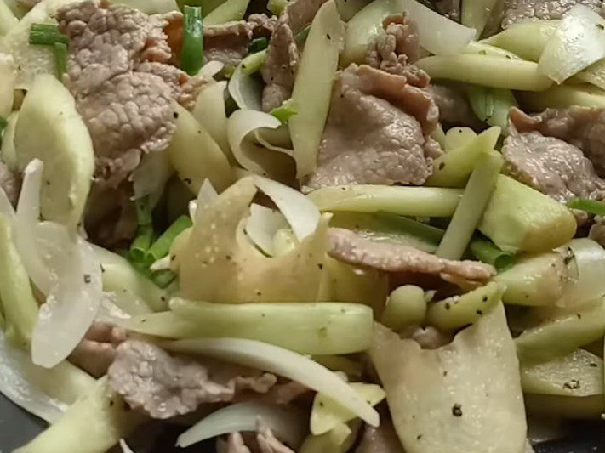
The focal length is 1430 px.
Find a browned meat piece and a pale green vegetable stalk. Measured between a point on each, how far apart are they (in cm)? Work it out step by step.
Browned meat piece: at (123, 82), depth ≈ 44.3 cm
Pale green vegetable stalk: at (267, 324), depth ≈ 40.4 cm
Gap across the image ≈ 8.5 cm
Depth gap = 44.3 - 40.4 = 3.9 cm
Total distance = √(gap across the image² + depth gap²) = √(8.5² + 3.9²) = 9.4 cm
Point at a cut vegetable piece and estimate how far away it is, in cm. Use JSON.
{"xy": [457, 411], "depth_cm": 39.4}
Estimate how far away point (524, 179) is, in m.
0.451
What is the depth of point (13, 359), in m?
0.415
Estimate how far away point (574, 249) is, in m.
0.442
